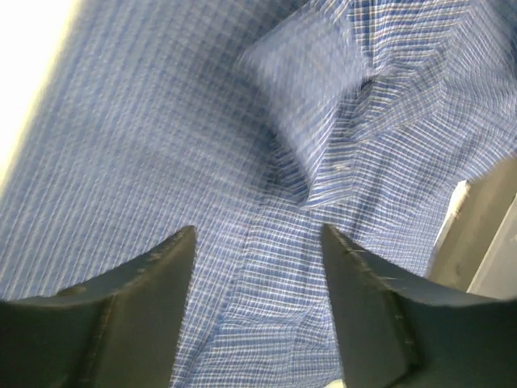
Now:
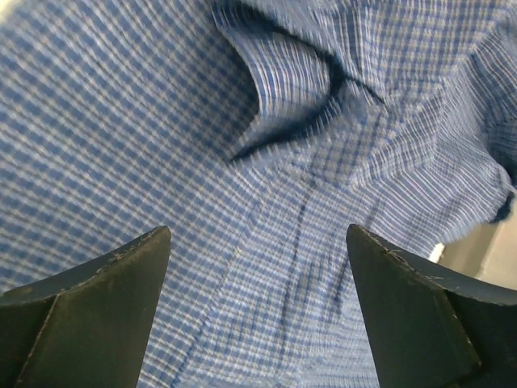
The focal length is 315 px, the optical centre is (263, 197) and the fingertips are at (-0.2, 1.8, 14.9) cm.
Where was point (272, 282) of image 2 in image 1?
[290, 237]
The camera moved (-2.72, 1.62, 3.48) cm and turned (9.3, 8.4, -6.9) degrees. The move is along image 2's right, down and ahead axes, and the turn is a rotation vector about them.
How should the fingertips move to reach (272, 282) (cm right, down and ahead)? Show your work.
In image 1: (290, 237)
Lens distortion: small
Corrected for the turn = (290, 237) rotated by (-9.3, -8.4, 6.9) degrees = (236, 291)
Shift in x = 236 - 272 = -36 px
Pixels from centre = 236 - 263 = -27 px
Depth = (focal length × move right - pixels from centre × move ahead) / shift = (315 × (-2.72) - (-27) × 3.48) / (-36) = (-856.8 - (-93.96)) / (-36) = -762.84 / (-36) = 21.2 cm
Right of the camera = (x - centre x) × depth / focal length = (272 - 263) × 21.2 / 315 = 0.6 cm
Down from the camera = (y - centre y) × depth / focal length = (282 - 197) × 21.2 / 315 = 5.7 cm
From the fingertips = (right, down, depth) - fingertips = (0.6, 5.7, 21.2) - (-0.2, 1.8, 14.9) = (0.8, 3.9, 6.3) cm
Between the fingers? no
